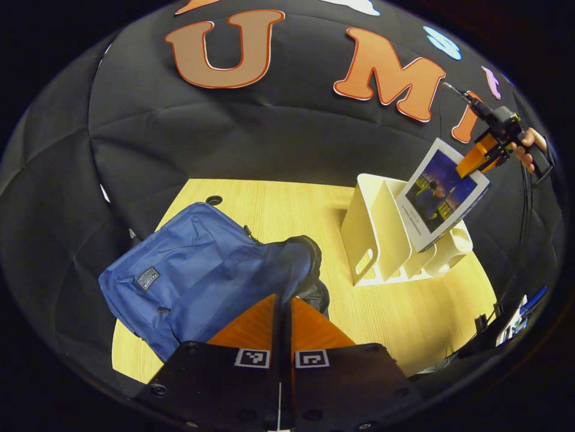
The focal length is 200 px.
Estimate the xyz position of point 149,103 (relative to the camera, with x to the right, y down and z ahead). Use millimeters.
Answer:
(-405, -386, 362)

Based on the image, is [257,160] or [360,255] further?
[257,160]

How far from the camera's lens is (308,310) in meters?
0.116

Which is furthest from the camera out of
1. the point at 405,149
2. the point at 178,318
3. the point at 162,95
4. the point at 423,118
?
the point at 405,149

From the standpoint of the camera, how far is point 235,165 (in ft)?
2.057

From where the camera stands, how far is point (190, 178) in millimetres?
653

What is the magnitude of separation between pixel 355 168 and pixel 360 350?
671 millimetres

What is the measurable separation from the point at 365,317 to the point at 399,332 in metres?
0.105

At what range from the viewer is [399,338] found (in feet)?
0.944

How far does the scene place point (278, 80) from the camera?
38.2cm

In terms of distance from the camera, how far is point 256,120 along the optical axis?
19.33 inches

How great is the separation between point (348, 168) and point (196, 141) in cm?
53.1

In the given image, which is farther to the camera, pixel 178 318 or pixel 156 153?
pixel 156 153

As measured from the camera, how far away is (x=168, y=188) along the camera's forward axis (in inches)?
25.23

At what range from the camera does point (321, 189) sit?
2.292ft

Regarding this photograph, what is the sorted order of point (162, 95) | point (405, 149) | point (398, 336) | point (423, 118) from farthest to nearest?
point (405, 149) > point (423, 118) > point (162, 95) > point (398, 336)

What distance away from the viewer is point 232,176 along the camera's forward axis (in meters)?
0.666

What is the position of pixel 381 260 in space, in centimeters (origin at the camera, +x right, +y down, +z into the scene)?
(24.1, 12.6, 43.5)

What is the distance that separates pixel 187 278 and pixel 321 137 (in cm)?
55.4

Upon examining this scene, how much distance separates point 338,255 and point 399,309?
229 millimetres

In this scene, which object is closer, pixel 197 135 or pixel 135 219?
pixel 197 135

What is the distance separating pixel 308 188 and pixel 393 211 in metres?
0.348

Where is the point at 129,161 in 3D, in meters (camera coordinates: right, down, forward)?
(-0.555, -0.225, 0.479)
